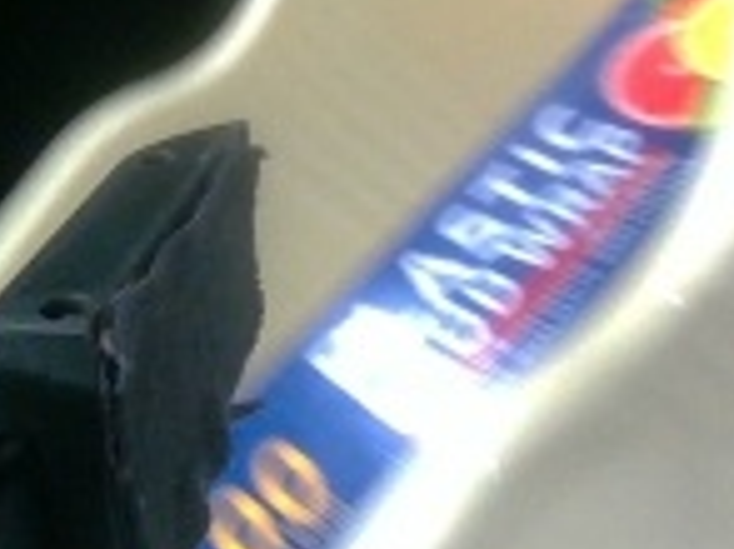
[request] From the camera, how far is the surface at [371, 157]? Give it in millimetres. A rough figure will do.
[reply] 321 mm
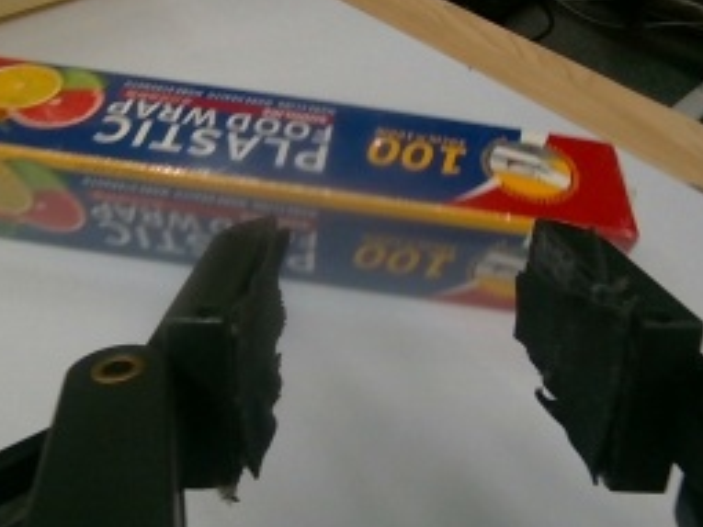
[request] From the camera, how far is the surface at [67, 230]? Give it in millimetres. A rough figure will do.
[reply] 233 mm
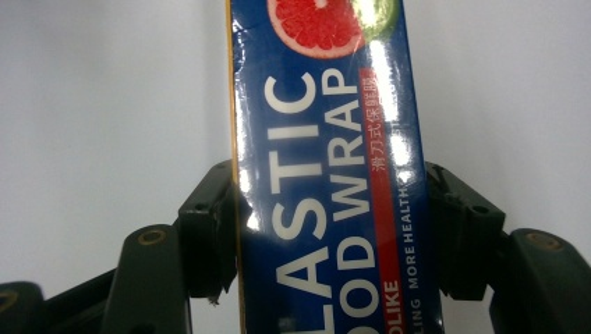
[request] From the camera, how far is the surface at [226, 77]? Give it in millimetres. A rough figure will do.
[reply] 143 mm
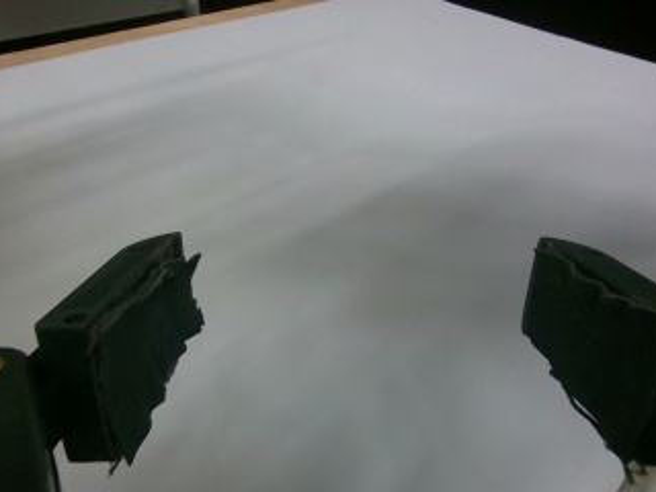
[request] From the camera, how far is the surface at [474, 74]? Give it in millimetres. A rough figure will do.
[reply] 417 mm
